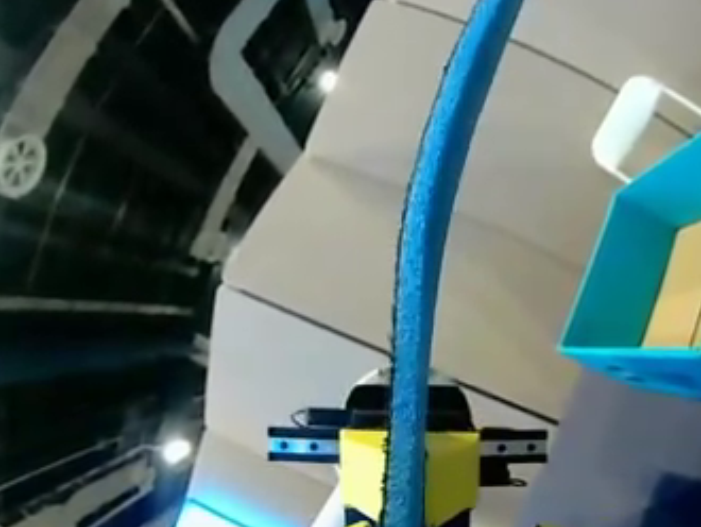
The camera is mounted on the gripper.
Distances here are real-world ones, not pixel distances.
The distance of the spot at pixel (215, 117) from the spot at pixel (241, 372) is about 4.15 m.
The range from the camera to the spot at pixel (243, 83) is 5.17 m.
The spot at pixel (394, 243) lies at roughly 1.81 m from the camera.
The depth at the spot at pixel (428, 18) is 1.77 m.
The Euclidean distance from the spot at pixel (347, 270) to the spot at pixel (394, 243) measures 0.22 m.
Depth comparison of the spot at pixel (347, 270) and the spot at pixel (215, 117): the farther is the spot at pixel (215, 117).
The spot at pixel (241, 372) appears at a camera distance of 1.84 m.
